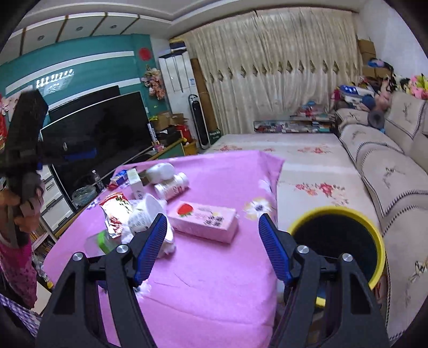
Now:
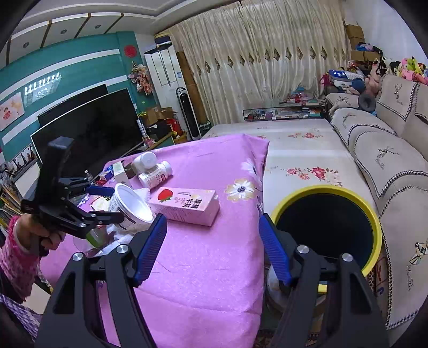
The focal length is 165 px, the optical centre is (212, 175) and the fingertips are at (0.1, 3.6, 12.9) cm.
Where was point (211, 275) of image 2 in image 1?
[230, 290]
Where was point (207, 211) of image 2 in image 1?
[228, 230]
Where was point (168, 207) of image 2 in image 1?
[189, 223]
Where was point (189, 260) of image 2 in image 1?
[209, 276]
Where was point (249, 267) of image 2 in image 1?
[266, 283]
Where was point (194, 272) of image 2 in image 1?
[214, 287]
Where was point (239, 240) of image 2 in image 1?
[257, 258]
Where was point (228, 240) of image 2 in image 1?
[246, 257]
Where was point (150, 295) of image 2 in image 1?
[170, 309]
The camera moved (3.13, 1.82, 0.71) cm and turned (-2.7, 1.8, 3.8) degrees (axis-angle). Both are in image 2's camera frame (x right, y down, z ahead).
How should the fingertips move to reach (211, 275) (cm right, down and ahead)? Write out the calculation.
In image 1: (230, 290)
Lens distortion: too large to triangulate
Depth ≈ 18.9 cm
Right of the camera ≈ -0.1 cm
Down from the camera ≈ 13.2 cm
From the fingertips = (right, down, depth) − fingertips = (-0.1, 13.2, 18.9) − (0.1, 3.6, 12.9) = (-0.2, 9.6, 6.0) cm
Between the fingers? no
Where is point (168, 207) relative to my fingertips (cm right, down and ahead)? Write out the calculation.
In image 1: (189, 223)
Lens distortion: small
With the camera's turn undone = (189, 223) rotated by (2.7, -1.8, -3.8) degrees = (187, 216)
Parallax in x = 187 − 168 = 19 px
Pixels from centre = 187 − 212 = -25 px
Depth = (focal length × move right − pixels from centre × move ahead) ÷ parallax = (165 × 3.13 − (-25) × 0.71) ÷ 19 = (516.45 − (-17.75)) ÷ 19 = 534.2 ÷ 19 = 28.1 cm
Right of the camera ≈ -7.7 cm
Down from the camera ≈ 5.7 cm
From the fingertips = (right, down, depth) − fingertips = (-7.7, 5.7, 28.1) − (0.1, 3.6, 12.9) = (-7.8, 2.1, 15.2) cm
Between the fingers? no
